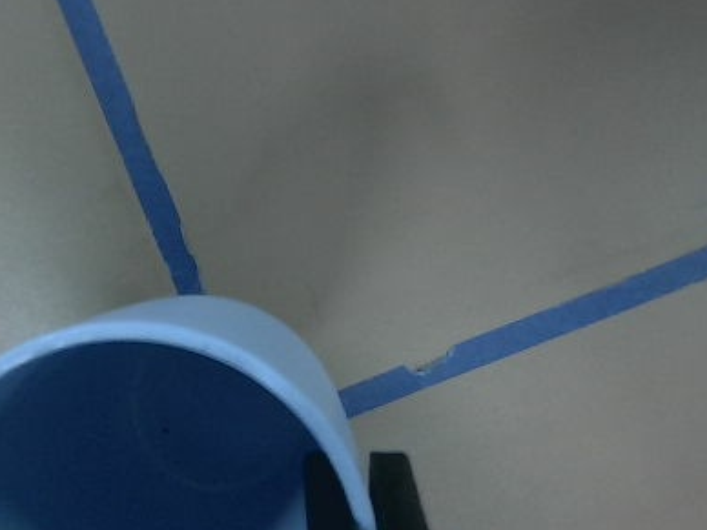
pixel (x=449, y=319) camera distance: 10.9 inches
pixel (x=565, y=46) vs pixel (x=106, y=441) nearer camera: pixel (x=106, y=441)
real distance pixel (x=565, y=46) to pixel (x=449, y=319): 3.7 inches
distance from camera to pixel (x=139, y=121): 10.2 inches
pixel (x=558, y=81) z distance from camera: 10.4 inches
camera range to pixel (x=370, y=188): 10.5 inches
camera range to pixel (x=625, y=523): 11.5 inches
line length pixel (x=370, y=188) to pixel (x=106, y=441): 4.3 inches
